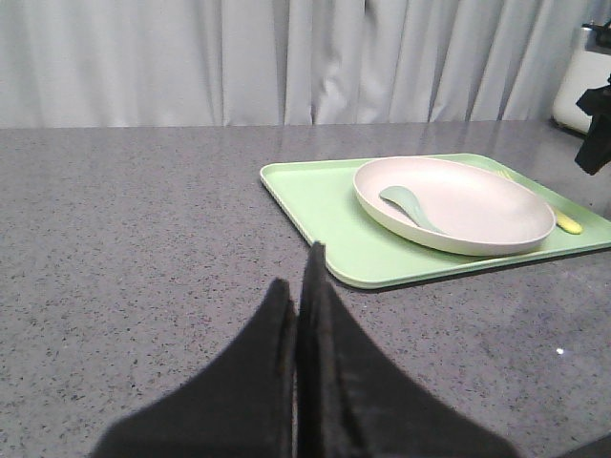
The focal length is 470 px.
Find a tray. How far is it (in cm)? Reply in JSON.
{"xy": [368, 258], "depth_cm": 45.4}
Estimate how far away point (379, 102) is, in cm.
88.4
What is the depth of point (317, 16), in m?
0.776
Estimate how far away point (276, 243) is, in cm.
46.4
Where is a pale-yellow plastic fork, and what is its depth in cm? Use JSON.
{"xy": [565, 221], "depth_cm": 56.6}
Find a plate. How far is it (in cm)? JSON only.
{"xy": [487, 215], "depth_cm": 56.9}
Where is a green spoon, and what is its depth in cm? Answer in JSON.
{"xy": [397, 195], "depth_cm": 55.5}
